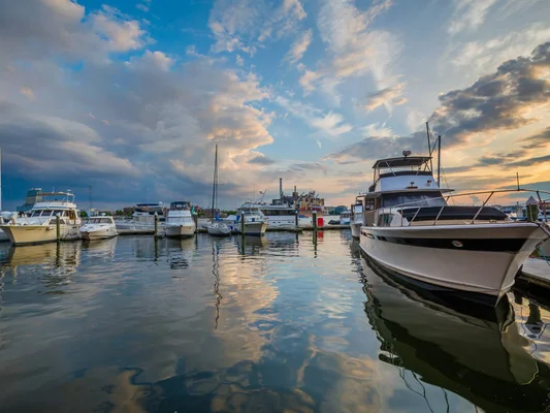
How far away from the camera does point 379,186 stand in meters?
14.9

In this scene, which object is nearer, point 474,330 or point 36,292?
point 474,330

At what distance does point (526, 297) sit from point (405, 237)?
399 centimetres

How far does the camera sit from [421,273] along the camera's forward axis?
8.69 m

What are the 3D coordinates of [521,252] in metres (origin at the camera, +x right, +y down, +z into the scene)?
(5.19, 0.98, 6.54)

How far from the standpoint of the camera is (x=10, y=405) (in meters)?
3.44

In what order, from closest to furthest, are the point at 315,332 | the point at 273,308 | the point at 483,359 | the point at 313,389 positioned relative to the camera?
the point at 313,389 → the point at 483,359 → the point at 315,332 → the point at 273,308

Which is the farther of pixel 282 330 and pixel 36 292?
pixel 36 292

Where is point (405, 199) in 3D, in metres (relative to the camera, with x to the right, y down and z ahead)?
(5.72, -0.28, 13.46)

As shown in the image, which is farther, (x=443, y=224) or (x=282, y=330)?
(x=443, y=224)

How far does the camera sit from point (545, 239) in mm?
6571

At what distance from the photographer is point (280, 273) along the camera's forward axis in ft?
39.8

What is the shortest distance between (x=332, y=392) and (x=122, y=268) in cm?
1186

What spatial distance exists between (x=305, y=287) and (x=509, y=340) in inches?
202

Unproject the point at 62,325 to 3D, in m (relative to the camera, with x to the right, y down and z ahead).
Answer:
(-4.44, 2.50, 6.01)

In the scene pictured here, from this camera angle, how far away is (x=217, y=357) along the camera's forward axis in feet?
15.5

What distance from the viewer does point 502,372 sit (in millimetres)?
4490

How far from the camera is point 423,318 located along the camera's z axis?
6.81 metres

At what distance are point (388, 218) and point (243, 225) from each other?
23.8m

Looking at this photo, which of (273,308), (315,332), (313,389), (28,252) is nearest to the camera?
(313,389)

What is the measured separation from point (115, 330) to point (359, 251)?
16747mm

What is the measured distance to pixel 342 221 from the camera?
56541 millimetres

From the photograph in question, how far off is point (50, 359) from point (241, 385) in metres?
3.19
